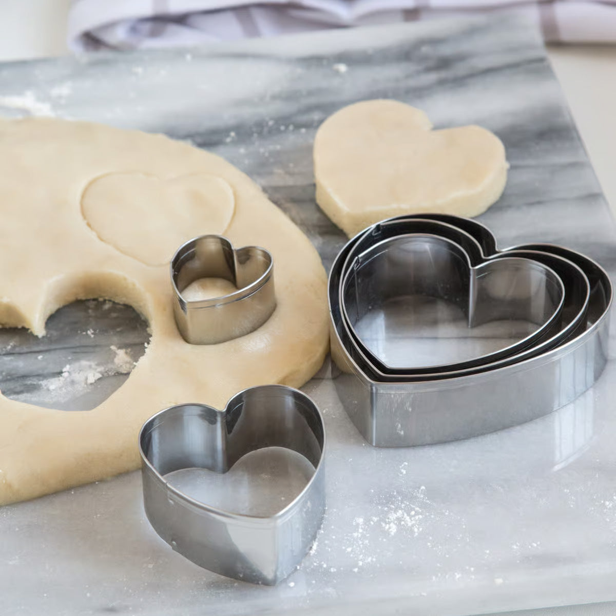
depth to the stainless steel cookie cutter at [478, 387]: 0.428 m
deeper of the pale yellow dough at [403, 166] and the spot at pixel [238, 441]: The pale yellow dough at [403, 166]
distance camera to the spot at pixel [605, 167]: 0.592 m
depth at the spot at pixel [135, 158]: 0.532 m
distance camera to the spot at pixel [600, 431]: 0.442 m
